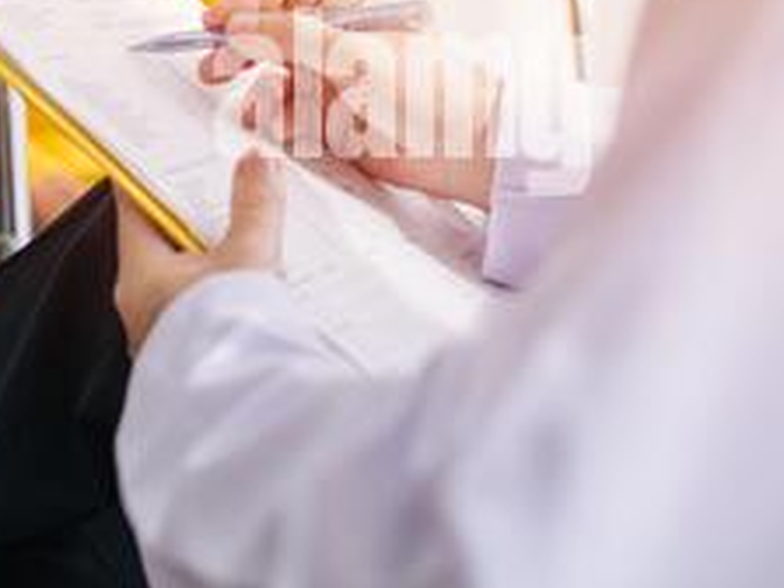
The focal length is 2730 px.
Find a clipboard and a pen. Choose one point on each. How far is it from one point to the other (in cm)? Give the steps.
Clipboard: pixel (180, 145), depth ≈ 110.0 cm
Pen: pixel (327, 15), depth ≈ 128.8 cm
Difference in the image plane ≈ 8.2 cm
Depth difference = 128.8 - 110.0 = 18.8 cm
Straight-line distance = √(difference in the image plane² + depth difference²) = √(8.2² + 18.8²) = 20.5 cm
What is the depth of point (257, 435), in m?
0.91
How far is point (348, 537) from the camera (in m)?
0.86
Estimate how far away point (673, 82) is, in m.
0.83
